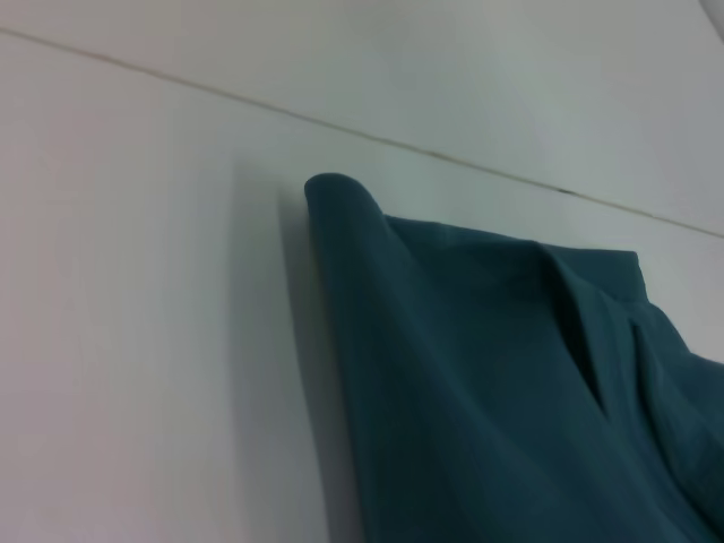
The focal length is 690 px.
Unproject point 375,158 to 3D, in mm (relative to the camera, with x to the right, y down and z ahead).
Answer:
(10, -59, 345)

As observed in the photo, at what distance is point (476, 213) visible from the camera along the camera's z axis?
1.218 feet

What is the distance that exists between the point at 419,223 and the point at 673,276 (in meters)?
0.224

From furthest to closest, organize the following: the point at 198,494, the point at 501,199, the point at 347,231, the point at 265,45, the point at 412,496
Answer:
the point at 501,199 → the point at 265,45 → the point at 347,231 → the point at 412,496 → the point at 198,494

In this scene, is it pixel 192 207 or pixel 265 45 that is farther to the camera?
pixel 265 45

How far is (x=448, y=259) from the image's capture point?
1.078ft

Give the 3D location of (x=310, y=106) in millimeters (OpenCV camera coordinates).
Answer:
(-22, -83, 336)

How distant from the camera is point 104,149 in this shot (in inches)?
10.05

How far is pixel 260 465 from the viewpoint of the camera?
0.745 feet

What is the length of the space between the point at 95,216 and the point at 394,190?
0.151 metres

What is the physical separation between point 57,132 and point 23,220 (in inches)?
1.59

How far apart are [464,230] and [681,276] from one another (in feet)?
0.675

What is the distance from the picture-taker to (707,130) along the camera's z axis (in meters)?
0.652

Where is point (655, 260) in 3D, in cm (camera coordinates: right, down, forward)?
(19.9, -1.1, 46.0)

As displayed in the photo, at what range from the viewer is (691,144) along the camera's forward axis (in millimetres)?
609

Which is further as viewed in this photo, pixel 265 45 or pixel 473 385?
pixel 265 45

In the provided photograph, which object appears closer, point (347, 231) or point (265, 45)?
point (347, 231)

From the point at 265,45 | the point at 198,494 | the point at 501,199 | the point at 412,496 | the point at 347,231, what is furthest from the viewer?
the point at 501,199

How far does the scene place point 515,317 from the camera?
328 millimetres

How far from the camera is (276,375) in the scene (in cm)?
24.8

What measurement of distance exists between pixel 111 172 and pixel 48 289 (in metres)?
0.055

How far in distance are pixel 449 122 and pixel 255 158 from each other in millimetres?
149

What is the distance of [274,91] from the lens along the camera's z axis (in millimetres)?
327
